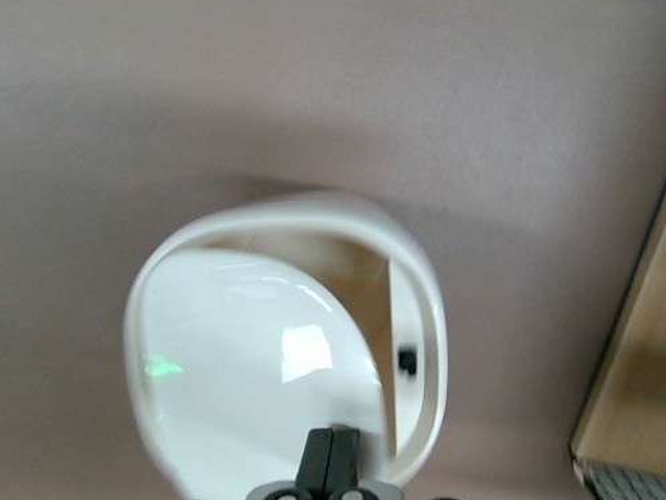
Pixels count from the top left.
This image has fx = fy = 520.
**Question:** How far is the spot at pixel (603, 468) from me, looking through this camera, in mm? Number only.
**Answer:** 335

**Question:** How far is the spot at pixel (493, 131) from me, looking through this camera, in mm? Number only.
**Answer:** 315

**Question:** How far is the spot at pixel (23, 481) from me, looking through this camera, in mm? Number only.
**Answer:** 385

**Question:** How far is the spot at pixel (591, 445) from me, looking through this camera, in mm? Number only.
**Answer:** 335

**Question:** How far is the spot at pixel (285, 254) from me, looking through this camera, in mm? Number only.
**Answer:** 215

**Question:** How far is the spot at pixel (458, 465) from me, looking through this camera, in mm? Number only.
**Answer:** 361

